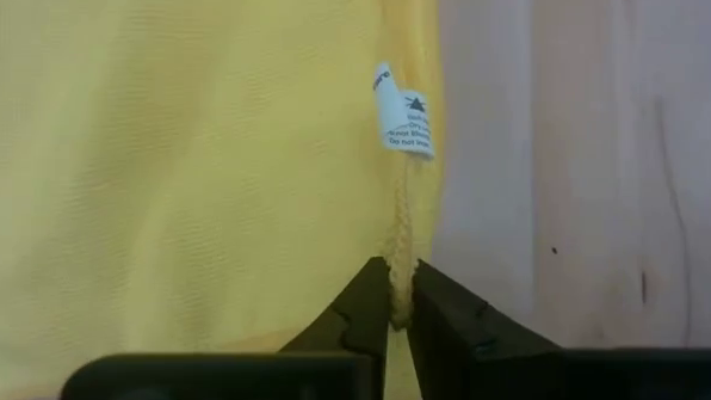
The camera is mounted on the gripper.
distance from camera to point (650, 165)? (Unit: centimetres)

Roughly 15.3 cm.

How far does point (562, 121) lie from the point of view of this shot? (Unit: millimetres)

Roughly 154 mm.

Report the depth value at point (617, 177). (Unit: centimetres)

Roughly 15.3 cm.

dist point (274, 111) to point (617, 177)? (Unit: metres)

Roughly 0.137 m.

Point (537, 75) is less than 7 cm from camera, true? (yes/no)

No.

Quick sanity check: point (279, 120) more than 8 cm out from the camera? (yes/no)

Yes.

